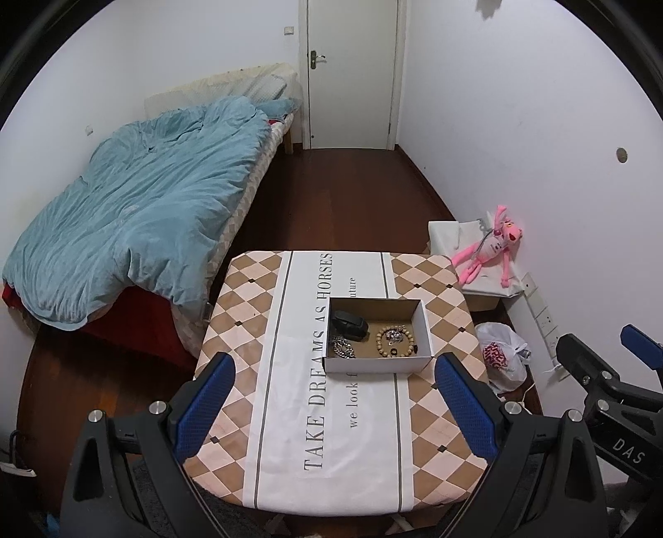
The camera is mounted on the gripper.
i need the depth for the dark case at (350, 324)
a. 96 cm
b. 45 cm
b
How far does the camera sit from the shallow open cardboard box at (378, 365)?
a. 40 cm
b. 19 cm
a
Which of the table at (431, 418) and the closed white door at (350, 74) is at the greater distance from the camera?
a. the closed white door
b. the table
a
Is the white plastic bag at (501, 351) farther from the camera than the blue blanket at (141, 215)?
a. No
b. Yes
b
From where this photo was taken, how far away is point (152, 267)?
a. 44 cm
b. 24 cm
a
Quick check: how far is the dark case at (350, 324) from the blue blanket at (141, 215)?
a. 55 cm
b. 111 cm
a
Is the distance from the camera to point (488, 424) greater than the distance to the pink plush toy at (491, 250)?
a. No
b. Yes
a
